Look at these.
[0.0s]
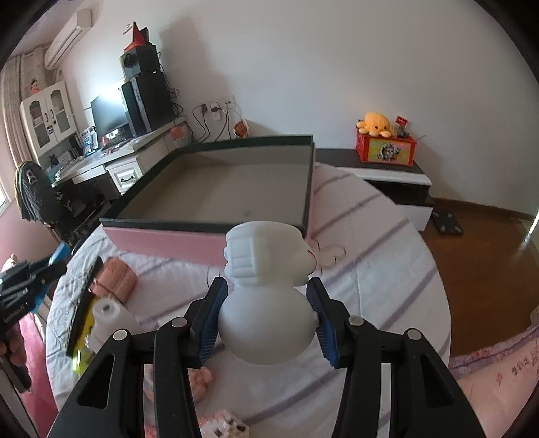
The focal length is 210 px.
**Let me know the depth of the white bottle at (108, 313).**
4.9 inches

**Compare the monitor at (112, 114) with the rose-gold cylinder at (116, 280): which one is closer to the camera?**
The rose-gold cylinder

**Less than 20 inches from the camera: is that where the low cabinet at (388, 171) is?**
No

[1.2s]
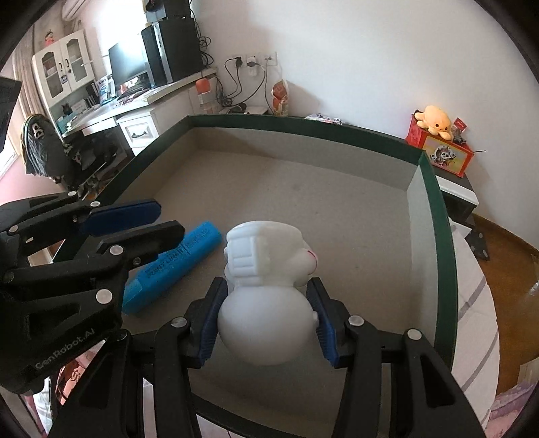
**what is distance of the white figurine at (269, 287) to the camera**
3.3 inches

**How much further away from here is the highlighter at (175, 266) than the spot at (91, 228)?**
1.9 inches

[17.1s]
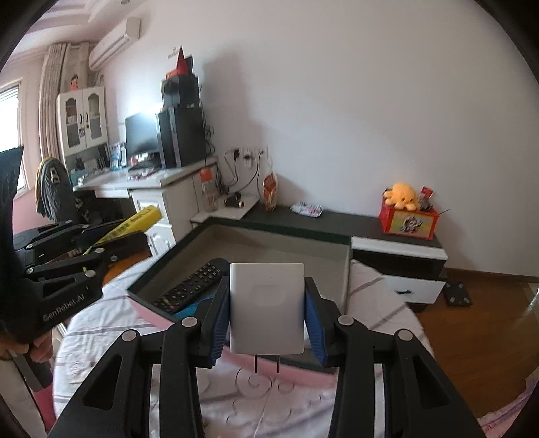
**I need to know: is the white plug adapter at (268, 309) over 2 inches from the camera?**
Yes

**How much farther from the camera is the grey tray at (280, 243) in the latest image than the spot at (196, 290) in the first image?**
7.2 inches

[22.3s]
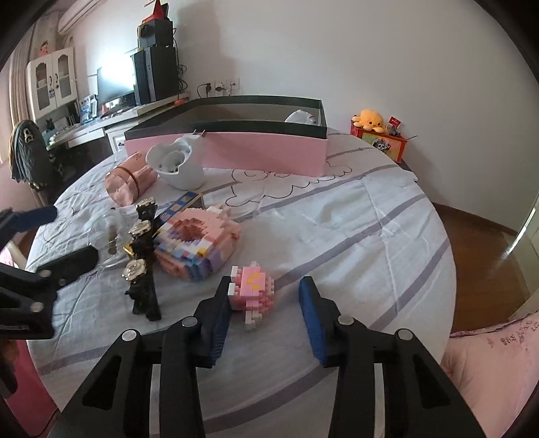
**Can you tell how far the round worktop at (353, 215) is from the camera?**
6.5 inches

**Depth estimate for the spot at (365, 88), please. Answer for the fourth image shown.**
36.8 inches

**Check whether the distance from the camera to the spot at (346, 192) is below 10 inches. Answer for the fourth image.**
Yes

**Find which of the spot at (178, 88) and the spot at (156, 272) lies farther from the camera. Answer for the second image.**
The spot at (178, 88)

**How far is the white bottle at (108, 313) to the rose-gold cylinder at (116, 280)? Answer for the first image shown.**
2.5 inches

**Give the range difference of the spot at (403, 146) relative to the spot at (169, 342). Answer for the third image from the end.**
3.7 inches

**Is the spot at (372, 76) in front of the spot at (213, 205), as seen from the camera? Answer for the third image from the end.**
No

